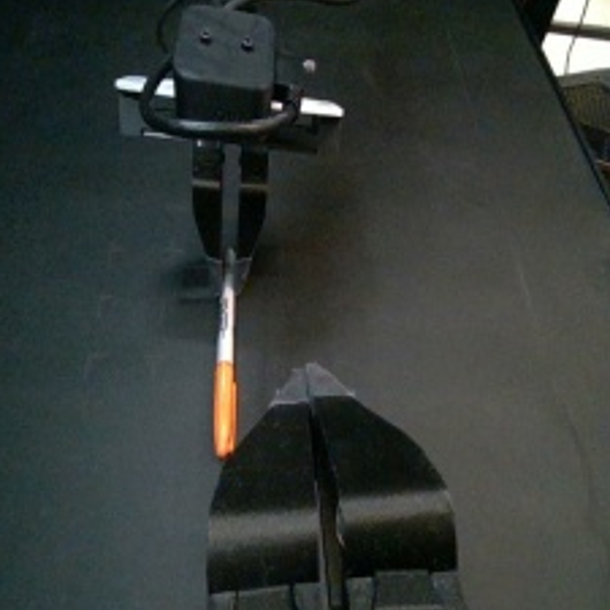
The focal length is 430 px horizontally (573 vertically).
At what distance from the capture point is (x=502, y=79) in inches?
19.72

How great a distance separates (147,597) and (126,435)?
3.26 inches

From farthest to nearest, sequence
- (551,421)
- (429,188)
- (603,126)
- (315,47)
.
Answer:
(603,126) > (315,47) > (429,188) > (551,421)

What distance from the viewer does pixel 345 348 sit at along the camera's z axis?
1.086 ft

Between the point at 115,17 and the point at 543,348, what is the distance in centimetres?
54.4

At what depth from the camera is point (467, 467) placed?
29.5 cm

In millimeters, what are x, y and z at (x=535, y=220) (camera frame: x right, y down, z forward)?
(217, -59, 404)

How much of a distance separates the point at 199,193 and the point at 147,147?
0.567 feet

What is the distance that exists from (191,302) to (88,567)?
0.16 m

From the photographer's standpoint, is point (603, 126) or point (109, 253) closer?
point (109, 253)

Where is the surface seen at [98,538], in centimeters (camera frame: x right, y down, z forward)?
(-13.0, 11.0, 26.0)

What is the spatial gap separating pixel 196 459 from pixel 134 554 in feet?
0.19

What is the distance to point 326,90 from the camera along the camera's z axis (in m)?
0.47

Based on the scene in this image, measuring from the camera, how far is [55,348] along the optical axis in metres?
0.32

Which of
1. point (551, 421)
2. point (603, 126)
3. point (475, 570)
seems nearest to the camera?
point (475, 570)

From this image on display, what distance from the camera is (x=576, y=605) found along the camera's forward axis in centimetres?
26.0

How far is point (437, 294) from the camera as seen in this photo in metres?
0.36

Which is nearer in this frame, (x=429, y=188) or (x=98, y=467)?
(x=98, y=467)

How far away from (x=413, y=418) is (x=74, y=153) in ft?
1.20

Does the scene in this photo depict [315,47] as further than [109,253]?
Yes

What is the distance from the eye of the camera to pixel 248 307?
13.46 inches

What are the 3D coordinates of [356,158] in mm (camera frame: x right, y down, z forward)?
(51, -109, 427)

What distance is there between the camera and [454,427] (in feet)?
1.01
